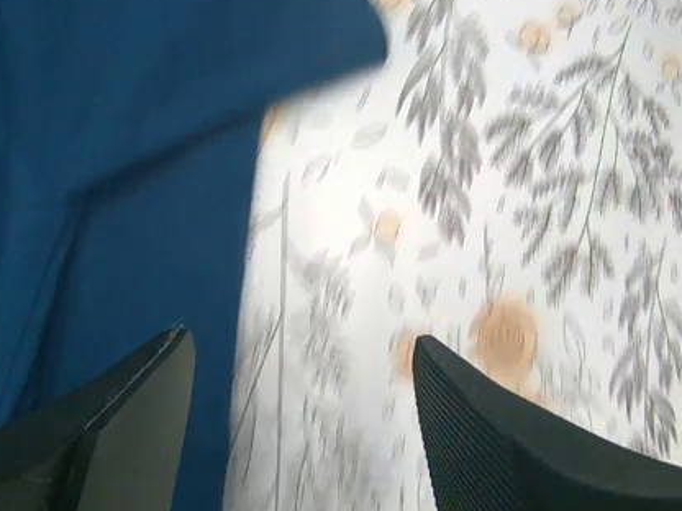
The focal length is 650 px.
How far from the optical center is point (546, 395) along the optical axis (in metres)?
0.256

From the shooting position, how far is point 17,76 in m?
0.191

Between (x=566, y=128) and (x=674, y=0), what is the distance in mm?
81

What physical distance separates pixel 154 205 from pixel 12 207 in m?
0.043

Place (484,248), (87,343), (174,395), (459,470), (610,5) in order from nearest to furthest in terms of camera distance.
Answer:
(459,470)
(174,395)
(87,343)
(484,248)
(610,5)

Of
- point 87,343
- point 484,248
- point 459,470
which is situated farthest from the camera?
point 484,248

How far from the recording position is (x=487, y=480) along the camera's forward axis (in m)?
0.089

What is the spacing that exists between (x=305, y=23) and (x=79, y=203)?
99 mm

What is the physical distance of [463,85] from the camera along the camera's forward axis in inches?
9.83

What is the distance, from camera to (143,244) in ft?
0.673

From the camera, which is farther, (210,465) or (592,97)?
(592,97)

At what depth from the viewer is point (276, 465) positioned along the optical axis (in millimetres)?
220

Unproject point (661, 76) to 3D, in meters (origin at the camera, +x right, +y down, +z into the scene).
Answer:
(0.136, -0.076, 0.280)

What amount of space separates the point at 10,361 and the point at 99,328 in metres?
0.028

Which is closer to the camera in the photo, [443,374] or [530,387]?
[443,374]

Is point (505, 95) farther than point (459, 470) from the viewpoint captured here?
Yes

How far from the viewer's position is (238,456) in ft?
0.710

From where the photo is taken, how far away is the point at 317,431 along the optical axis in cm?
22.6

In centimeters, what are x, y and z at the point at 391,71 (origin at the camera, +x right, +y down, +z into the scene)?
(1.8, -6.8, 24.0)

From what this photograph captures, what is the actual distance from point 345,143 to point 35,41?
10.7cm

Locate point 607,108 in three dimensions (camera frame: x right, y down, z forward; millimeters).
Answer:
(109, -60, 271)

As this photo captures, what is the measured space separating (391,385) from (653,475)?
0.547ft

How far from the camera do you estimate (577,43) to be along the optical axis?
0.267 meters
